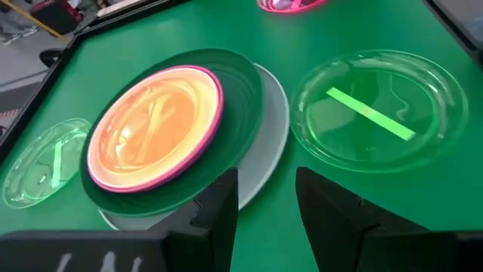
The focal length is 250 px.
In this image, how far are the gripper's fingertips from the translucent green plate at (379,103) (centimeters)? Measured from the fingertips, the translucent green plate at (379,103) is 20.4 cm away.
